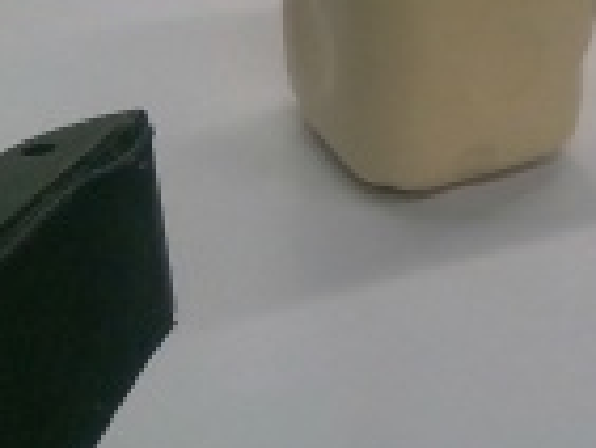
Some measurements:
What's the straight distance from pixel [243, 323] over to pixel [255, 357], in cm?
1.3 cm.

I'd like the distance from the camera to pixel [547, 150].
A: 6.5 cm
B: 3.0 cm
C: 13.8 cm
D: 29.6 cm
D

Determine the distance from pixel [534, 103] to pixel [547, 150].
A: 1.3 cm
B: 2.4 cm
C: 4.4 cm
B

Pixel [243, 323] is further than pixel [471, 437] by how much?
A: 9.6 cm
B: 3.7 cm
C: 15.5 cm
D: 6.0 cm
B

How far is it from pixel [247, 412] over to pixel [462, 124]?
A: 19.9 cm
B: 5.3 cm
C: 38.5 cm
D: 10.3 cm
D

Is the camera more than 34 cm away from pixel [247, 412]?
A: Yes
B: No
B

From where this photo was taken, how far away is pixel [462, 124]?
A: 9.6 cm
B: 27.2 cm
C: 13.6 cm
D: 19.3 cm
B

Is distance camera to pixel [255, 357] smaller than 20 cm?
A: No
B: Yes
A

